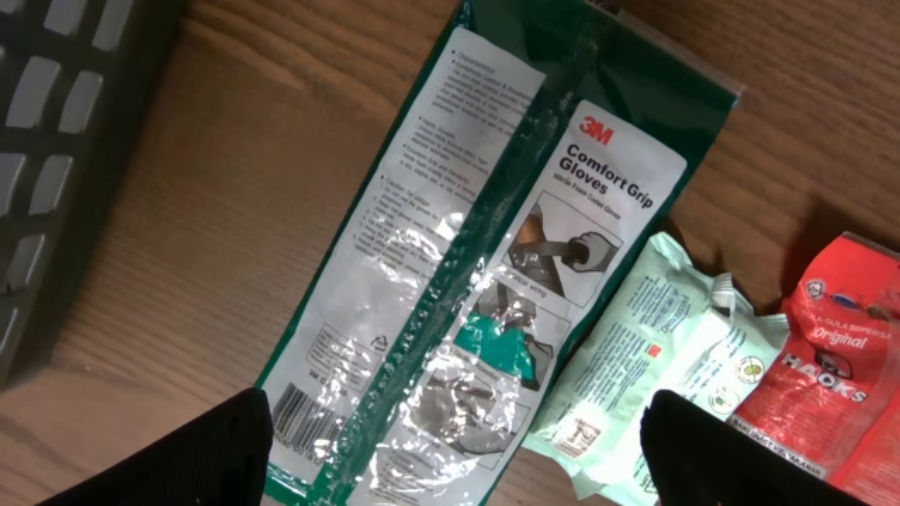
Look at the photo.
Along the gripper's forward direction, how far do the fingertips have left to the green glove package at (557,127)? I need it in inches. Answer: About 5.7 in along the axis.
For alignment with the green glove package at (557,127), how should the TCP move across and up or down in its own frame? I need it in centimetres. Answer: You'd move 4.9 cm right and 3.2 cm up.
